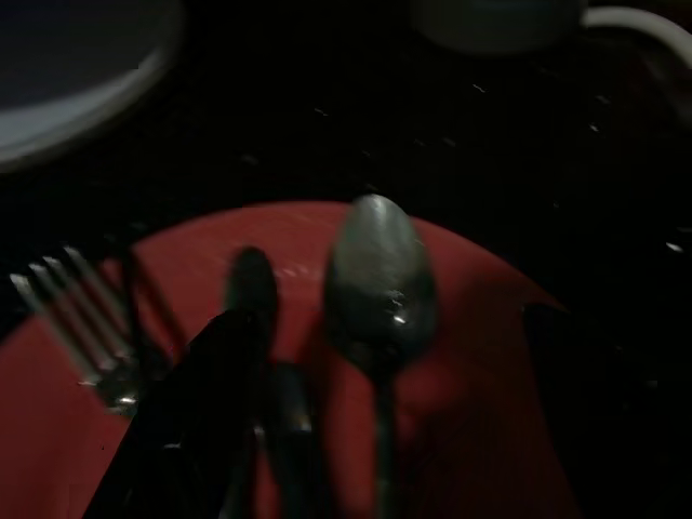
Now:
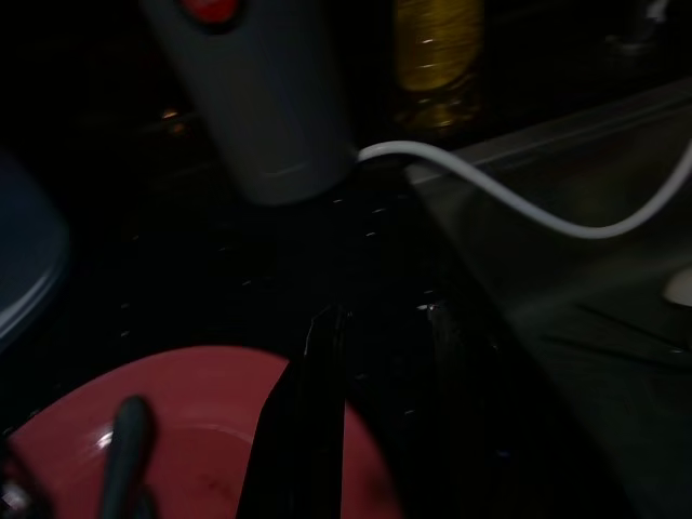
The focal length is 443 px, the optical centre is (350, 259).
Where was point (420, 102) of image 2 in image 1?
out of view
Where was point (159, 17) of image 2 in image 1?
out of view
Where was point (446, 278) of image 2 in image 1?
out of view
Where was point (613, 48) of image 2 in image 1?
out of view
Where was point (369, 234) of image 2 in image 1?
[593, 126]
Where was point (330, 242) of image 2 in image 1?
[538, 122]
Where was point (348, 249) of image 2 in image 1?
[564, 138]
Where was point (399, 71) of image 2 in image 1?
out of view
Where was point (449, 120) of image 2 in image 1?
out of view
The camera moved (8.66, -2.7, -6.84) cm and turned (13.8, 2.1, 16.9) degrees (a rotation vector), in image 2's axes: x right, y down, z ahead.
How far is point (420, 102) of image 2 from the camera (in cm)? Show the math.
In image 1: out of view, so can't triangulate
Depth by eye ~ 41.7 cm
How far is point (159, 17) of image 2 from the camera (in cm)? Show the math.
In image 1: out of view, so can't triangulate
Depth by eye ~ 29.1 cm
